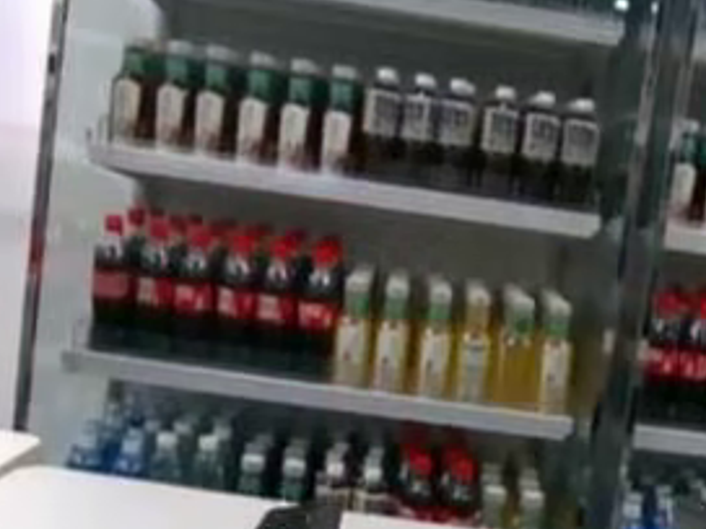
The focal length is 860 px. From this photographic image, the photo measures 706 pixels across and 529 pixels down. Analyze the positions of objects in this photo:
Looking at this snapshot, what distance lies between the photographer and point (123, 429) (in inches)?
61.83

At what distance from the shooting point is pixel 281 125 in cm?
143.4

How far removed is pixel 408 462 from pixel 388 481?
0.049 m

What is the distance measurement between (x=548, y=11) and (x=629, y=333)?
0.530m

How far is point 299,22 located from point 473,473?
84.2cm

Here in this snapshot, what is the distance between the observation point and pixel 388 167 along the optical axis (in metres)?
1.450

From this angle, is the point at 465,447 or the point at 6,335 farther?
the point at 6,335

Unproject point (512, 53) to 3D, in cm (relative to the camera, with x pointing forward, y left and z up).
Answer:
(148.0, -28.1, 36.7)

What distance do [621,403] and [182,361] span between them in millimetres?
717

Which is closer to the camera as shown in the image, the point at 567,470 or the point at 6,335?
the point at 567,470

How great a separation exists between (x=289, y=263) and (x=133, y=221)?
292mm

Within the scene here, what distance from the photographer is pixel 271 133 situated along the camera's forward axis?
145.0 centimetres

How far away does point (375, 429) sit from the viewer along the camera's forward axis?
1590mm

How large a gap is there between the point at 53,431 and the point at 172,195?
0.458m

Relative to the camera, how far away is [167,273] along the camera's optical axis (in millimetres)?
1484

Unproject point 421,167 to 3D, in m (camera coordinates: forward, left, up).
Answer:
(1.454, -0.121, 0.164)

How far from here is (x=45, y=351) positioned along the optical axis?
1.477m

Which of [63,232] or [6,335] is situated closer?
[63,232]

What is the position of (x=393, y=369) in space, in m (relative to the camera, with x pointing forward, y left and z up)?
(1.436, -0.071, -0.178)

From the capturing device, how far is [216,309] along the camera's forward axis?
1.489 metres

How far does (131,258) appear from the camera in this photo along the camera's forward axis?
4.909 feet
